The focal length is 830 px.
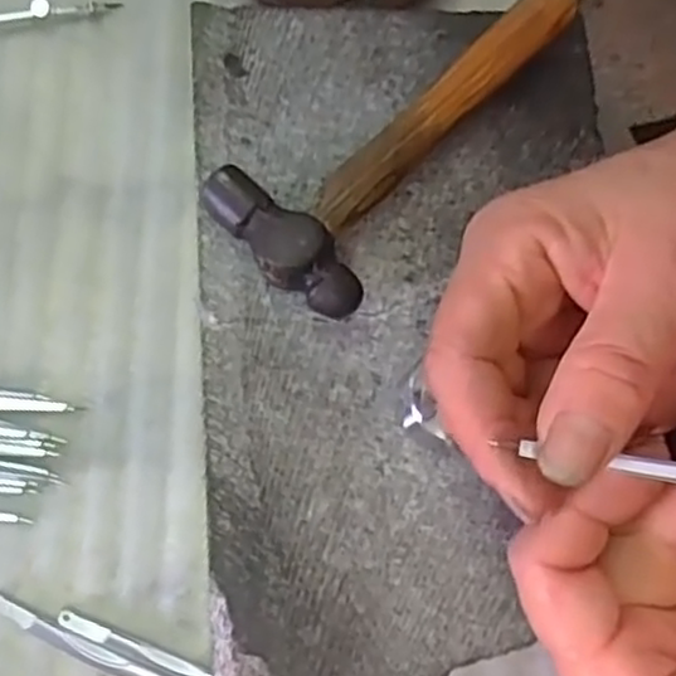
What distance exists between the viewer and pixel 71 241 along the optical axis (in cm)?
34.1

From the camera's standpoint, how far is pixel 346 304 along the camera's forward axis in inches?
10.90

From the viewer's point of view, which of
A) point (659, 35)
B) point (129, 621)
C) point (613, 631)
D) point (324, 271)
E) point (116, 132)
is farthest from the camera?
point (659, 35)

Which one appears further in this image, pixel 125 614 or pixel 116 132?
pixel 116 132

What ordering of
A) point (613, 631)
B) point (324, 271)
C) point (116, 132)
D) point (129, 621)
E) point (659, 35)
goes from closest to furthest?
point (613, 631)
point (324, 271)
point (129, 621)
point (116, 132)
point (659, 35)

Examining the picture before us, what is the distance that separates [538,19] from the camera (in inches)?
12.35

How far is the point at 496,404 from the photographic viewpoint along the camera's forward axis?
0.214 meters

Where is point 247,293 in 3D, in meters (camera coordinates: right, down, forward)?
(-0.032, -0.015, 0.287)

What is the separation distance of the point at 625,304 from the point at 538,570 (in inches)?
2.71

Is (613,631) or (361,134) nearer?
(613,631)

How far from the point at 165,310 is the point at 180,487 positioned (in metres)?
0.073

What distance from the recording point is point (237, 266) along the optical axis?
0.289m

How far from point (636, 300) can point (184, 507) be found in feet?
0.614

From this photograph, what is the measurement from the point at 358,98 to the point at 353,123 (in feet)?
0.036

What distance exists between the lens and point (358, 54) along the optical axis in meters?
0.318

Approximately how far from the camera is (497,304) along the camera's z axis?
21.8cm

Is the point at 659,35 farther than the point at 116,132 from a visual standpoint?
Yes

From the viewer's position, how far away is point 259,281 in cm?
28.7

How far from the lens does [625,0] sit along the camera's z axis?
1085 millimetres

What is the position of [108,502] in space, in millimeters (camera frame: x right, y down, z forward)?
(-90, 65, 315)

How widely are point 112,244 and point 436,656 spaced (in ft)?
0.669

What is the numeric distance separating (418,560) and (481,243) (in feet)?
0.355

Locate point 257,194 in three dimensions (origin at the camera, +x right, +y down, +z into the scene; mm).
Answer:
(-28, -48, 278)
